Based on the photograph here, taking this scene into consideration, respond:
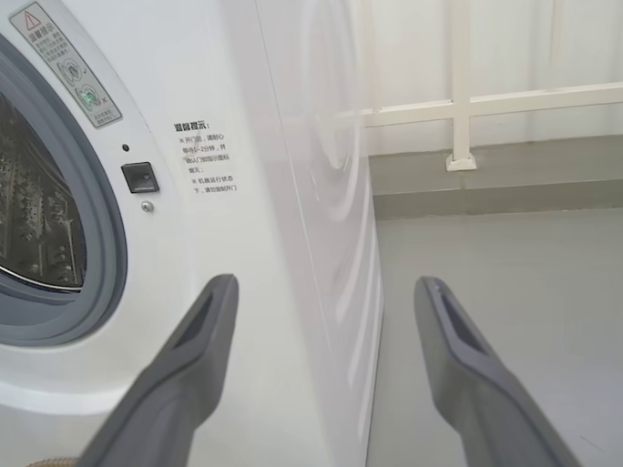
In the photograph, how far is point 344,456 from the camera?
456 millimetres

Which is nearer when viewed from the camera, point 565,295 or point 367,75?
point 565,295

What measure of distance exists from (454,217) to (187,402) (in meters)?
1.149

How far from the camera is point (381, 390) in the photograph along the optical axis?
0.715 m

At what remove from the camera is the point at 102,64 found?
0.285 metres

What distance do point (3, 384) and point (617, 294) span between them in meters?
0.967

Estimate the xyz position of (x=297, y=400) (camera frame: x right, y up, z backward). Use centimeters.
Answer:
(-1.4, -14.5, -38.6)

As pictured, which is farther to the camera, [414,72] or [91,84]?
[414,72]

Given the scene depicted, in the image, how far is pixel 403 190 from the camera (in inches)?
45.90

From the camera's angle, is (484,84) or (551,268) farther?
(484,84)

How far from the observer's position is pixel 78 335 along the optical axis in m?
0.431

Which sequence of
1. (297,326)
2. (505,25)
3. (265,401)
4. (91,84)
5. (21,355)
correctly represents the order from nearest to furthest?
(91,84), (297,326), (265,401), (21,355), (505,25)

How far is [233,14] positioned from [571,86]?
3.661 ft

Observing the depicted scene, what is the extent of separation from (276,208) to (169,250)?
0.106 m

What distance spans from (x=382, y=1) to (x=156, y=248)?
96.1 centimetres

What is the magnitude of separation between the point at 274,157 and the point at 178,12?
0.325 feet

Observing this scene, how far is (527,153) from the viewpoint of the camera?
1.226 meters

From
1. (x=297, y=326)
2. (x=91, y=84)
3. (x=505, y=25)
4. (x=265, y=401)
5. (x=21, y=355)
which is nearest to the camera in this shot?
(x=91, y=84)

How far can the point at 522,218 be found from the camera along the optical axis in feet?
3.602

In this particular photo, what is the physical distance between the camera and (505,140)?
1279mm

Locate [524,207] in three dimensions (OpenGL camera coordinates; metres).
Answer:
(0.517, 0.066, -1.100)

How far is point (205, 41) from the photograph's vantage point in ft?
0.808

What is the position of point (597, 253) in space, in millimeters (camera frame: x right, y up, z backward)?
(592, -41, -924)
